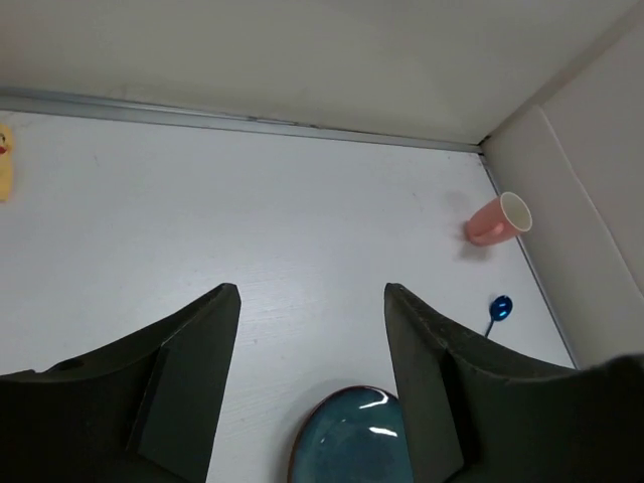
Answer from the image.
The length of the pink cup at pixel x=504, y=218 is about 12.3 centimetres.
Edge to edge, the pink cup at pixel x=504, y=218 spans 7.7 centimetres.
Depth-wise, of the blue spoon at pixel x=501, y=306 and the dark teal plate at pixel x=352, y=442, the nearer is the dark teal plate.
